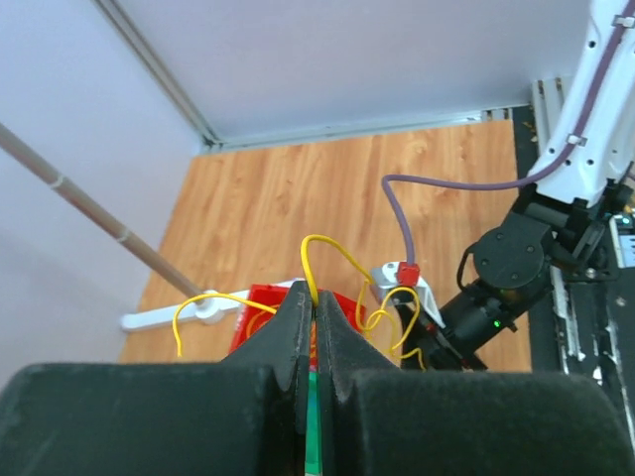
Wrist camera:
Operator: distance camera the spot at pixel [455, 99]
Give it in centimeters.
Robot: approx. 87 centimeters
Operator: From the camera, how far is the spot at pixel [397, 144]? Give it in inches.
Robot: approx. 33 inches
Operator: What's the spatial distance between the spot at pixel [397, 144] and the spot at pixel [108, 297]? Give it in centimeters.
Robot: approx. 62 centimeters
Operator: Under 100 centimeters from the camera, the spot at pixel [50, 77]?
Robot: yes
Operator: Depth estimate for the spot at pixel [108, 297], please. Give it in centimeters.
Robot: approx. 79 centimeters
